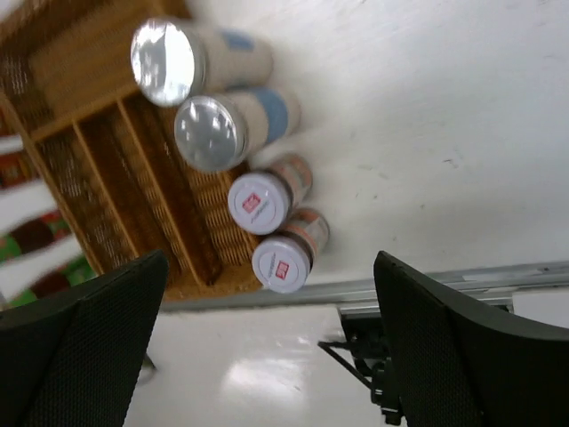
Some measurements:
**Is the surface at column 194, row 17 less than 16 cm away from where the picture was taken? (Y/N)**
N.

**How far from the surface at column 73, row 132 is the surface at column 369, row 270? (Unit: cm) Use a full sentence.**
The Euclidean distance from the surface at column 369, row 270 to the surface at column 73, row 132 measures 45.5 cm.

**the depth at the surface at column 433, row 134? (Unit: cm) Use a full sentence.**
The surface at column 433, row 134 appears at a camera distance of 35.1 cm.

**Which is the more distant of the surface at column 217, row 228 and the surface at column 262, row 221? Use a full sentence.**
Depth comparison of the surface at column 217, row 228 and the surface at column 262, row 221: the farther is the surface at column 217, row 228.

